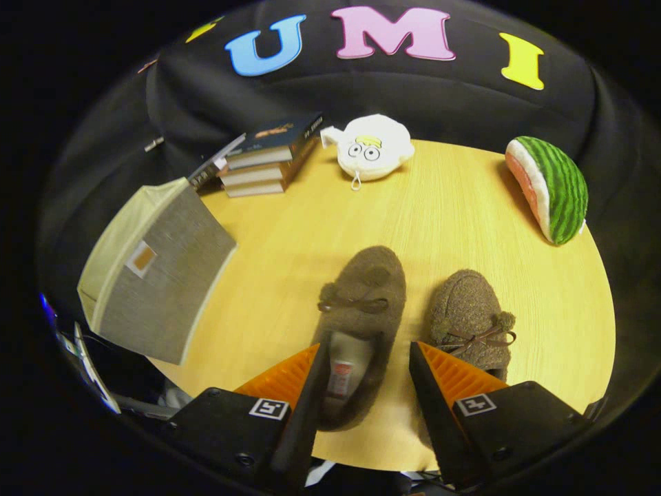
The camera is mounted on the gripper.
Estimate depth: pixel <537, 379>.

0.14 m

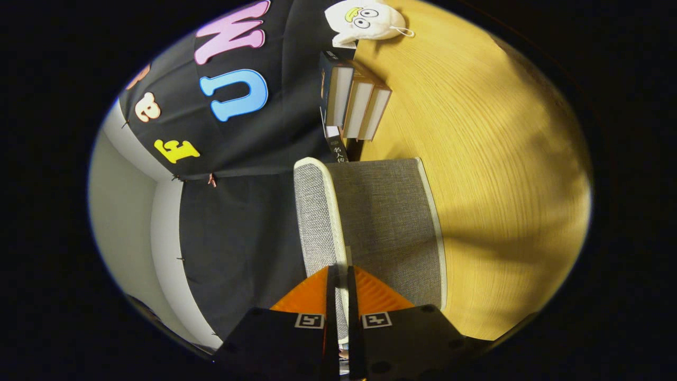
Estimate depth: pixel <468, 204>.

0.17 m

